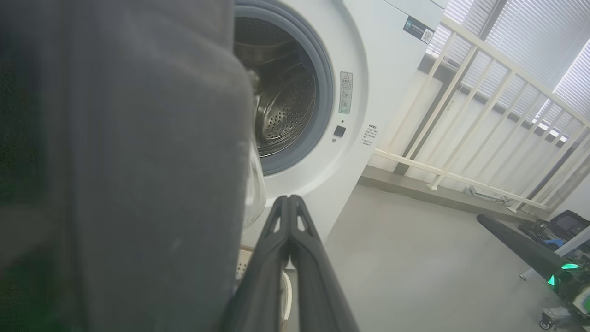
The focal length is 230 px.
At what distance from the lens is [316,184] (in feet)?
1.744

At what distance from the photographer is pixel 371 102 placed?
1.445 feet

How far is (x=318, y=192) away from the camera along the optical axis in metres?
0.536

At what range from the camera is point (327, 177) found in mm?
521

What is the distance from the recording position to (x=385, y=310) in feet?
2.027

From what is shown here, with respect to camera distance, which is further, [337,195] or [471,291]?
[471,291]

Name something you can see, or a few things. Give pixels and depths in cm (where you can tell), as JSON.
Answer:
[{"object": "black label", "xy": [419, 30], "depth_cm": 36.9}, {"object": "white railing", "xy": [484, 91]}]

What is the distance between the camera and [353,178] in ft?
1.710

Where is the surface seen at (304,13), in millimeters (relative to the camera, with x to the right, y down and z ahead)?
(16, -243, 368)

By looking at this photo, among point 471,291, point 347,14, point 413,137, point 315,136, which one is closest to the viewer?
point 347,14

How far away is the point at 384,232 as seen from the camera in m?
0.924

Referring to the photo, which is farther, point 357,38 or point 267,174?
point 267,174

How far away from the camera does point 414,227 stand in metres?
1.024

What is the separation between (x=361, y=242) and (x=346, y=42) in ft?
2.267

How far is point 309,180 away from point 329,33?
0.304 m

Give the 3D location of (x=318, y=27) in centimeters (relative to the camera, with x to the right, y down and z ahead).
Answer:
(4.0, -22.6, 37.9)

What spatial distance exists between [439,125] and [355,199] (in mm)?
778

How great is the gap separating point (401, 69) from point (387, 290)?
629mm
